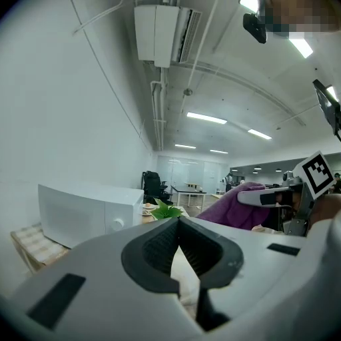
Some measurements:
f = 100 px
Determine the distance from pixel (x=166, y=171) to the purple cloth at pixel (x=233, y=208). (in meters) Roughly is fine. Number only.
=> 5.8
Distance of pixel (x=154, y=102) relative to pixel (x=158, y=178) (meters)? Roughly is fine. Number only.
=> 2.0
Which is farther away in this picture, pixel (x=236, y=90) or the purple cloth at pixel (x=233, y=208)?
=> pixel (x=236, y=90)
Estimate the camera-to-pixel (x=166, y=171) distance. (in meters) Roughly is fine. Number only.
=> 5.9
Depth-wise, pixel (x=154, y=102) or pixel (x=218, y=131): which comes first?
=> pixel (x=154, y=102)
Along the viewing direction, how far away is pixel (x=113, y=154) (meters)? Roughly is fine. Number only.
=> 1.5
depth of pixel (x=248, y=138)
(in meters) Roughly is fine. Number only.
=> 4.5
